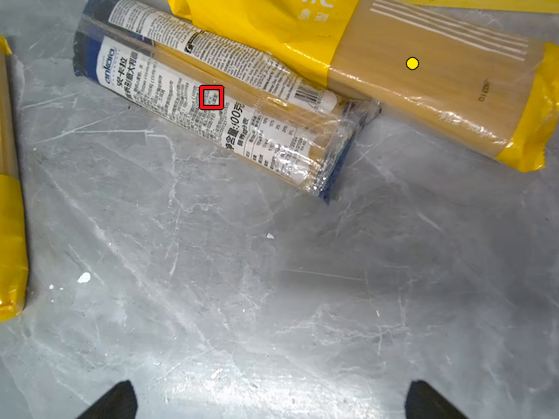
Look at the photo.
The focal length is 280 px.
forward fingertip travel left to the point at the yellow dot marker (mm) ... 159
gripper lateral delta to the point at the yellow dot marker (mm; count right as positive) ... 102
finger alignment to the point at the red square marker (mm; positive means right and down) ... (-41, -82)
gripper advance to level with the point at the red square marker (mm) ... 175
